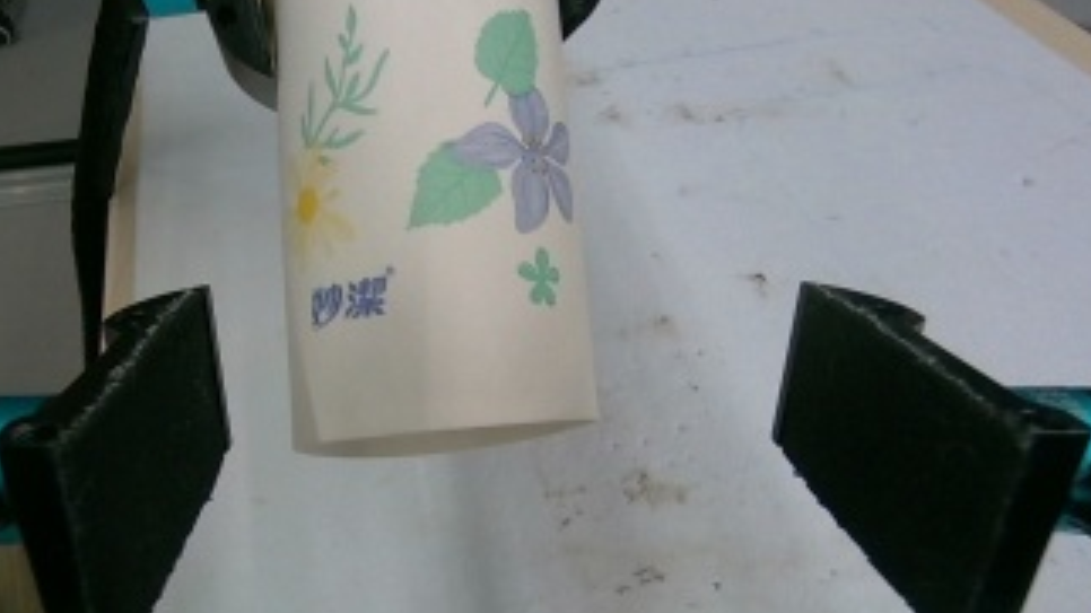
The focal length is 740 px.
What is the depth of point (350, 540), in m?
0.24
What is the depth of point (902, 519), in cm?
7.3
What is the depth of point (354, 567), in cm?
23.5
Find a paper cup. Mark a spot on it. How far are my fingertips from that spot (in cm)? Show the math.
Where the fingertips would meet: at (501, 411), depth: about 11.2 cm
Paper cup: at (442, 343), depth: about 9.7 cm
Forward = object depth - fingertip depth = 9.7 - 11.2 = -1.5 cm
Right of the fingertips: about -0.9 cm
Down from the fingertips: about -1.0 cm
Straight-line distance = sqrt(forward^2 + right^2 + down^2) = sqrt((-1.5)^2 + (-0.9)^2 + (-1.0)^2) = 2.0 cm
